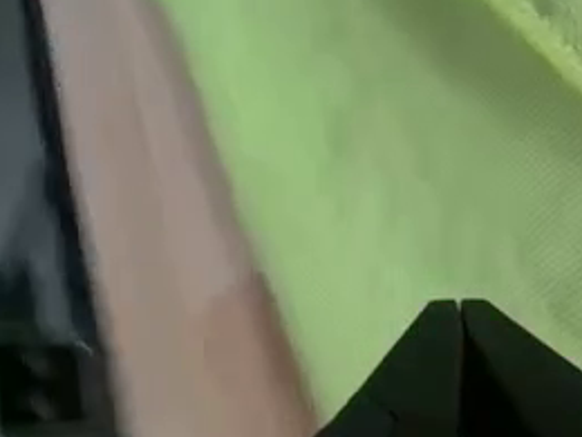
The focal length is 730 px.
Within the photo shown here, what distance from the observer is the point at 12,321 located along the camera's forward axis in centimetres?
30.9

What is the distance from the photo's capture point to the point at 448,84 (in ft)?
0.754

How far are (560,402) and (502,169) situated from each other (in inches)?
5.84

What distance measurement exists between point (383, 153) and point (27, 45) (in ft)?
0.903

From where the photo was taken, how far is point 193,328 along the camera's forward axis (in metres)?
0.286

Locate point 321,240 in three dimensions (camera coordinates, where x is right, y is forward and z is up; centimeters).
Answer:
(1.1, 25.2, -0.8)

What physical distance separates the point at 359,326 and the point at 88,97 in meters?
0.212

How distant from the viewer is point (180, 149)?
1.043 ft

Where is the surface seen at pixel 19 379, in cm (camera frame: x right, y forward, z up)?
(-9.9, 28.4, -5.9)

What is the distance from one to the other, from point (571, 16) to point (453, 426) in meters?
0.173

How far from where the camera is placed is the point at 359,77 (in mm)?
256

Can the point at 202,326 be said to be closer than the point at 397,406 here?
No

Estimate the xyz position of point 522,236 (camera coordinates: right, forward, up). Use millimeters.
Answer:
(66, 200, -5)

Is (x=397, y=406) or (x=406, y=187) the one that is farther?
(x=406, y=187)

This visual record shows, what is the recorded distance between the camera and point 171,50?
339mm

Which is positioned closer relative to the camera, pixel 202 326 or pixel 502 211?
pixel 502 211

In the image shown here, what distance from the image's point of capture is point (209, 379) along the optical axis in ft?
0.900

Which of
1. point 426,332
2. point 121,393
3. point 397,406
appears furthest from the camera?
point 121,393

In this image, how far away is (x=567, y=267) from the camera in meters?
0.189

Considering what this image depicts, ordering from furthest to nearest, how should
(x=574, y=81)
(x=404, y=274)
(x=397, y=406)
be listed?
(x=404, y=274) → (x=574, y=81) → (x=397, y=406)

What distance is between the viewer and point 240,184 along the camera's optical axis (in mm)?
286

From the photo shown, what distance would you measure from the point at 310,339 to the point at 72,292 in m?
0.139
